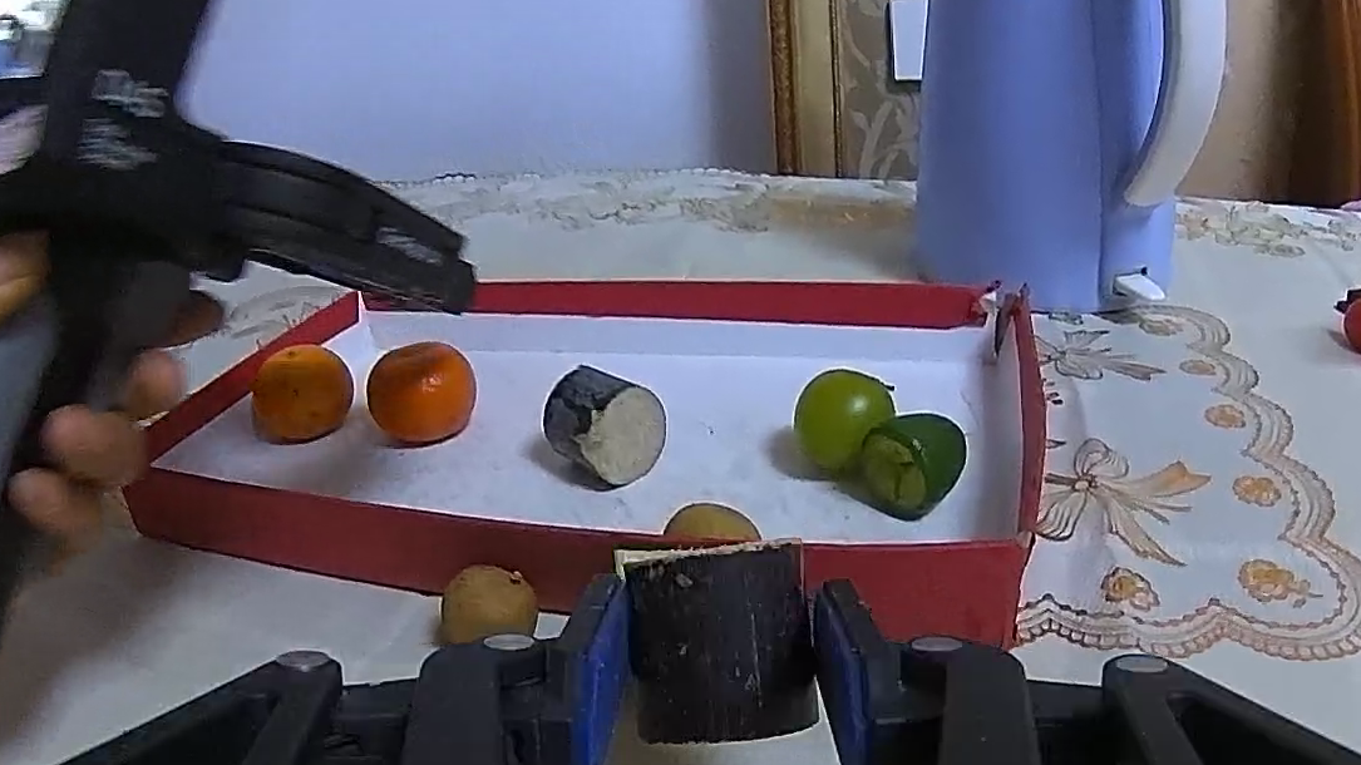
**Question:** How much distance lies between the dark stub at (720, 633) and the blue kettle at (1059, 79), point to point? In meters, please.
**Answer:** Estimated: 0.384 meters.

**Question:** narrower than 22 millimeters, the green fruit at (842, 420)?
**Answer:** no

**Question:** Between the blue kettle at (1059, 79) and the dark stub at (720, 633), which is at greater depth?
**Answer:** The blue kettle.

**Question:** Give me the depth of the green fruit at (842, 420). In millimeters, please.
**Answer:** 313 millimeters from the camera.

